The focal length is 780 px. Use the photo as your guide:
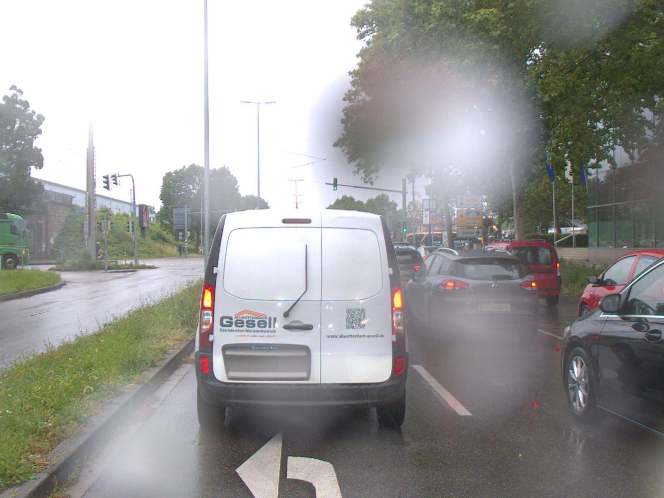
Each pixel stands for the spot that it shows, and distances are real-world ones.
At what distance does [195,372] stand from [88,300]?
60.6ft

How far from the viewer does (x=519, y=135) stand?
33.9m

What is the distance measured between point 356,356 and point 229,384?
992 mm

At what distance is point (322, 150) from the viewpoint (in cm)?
599

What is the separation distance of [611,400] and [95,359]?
513 cm

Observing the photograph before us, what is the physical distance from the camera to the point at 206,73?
69.3 ft

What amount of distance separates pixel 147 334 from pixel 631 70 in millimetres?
13059

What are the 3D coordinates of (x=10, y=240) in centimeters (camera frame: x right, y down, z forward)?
(-2174, -54, 5235)

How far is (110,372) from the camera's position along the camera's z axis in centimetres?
710

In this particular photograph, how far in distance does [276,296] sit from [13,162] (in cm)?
2880

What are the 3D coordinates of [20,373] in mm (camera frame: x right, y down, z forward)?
(-3378, 1283, 8392)

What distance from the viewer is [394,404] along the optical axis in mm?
5965

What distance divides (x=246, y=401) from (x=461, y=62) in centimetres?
1283

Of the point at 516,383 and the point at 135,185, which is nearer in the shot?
the point at 516,383

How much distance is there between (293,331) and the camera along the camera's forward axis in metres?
5.96

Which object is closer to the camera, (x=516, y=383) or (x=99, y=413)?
(x=99, y=413)

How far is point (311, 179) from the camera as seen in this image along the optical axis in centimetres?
598

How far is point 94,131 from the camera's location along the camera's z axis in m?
52.1

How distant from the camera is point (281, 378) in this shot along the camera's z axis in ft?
19.5

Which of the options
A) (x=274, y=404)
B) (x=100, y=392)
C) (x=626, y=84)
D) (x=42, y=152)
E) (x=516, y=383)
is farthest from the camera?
(x=42, y=152)

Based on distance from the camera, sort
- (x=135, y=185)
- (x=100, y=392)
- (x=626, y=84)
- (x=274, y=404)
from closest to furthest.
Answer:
(x=274, y=404) < (x=100, y=392) < (x=626, y=84) < (x=135, y=185)

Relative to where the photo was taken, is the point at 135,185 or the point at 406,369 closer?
the point at 406,369

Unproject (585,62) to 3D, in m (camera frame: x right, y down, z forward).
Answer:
(7.07, -4.97, 21.85)
